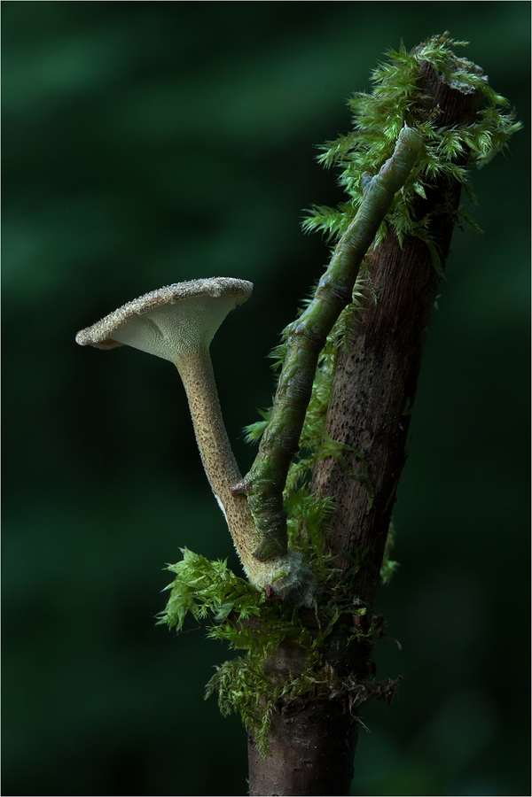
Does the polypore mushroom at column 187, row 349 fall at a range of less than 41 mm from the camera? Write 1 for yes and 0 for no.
0
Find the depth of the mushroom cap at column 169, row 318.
about 94 mm
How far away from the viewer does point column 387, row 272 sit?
about 98 mm
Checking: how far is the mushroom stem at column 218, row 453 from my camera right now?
about 99 mm
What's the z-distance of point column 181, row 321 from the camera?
about 95 mm
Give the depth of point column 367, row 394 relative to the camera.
about 98 mm
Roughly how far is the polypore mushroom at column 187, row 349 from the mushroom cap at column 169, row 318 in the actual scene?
about 5 mm
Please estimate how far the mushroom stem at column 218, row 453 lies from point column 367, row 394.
about 16 mm
